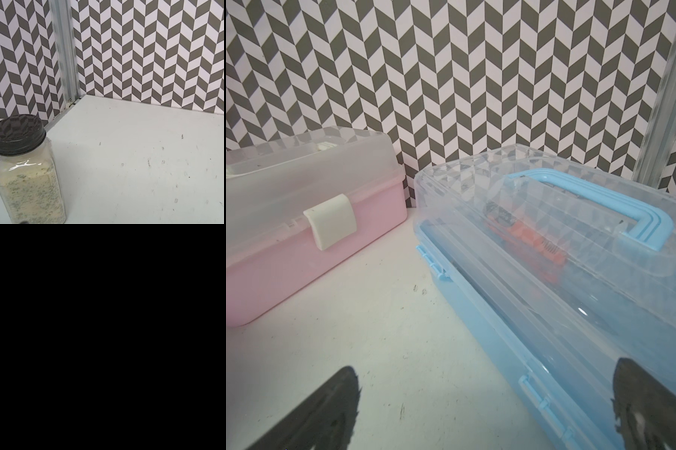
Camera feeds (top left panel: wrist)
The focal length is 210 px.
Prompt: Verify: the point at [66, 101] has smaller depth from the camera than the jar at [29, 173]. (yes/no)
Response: No

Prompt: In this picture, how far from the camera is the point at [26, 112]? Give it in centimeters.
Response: 43.8 cm

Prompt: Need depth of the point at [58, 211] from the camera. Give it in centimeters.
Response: 22.9 cm

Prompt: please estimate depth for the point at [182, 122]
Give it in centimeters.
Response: 41.2 cm

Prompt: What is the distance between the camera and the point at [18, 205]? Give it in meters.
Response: 0.203 m

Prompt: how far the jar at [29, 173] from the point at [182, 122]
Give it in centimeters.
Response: 31.0 cm

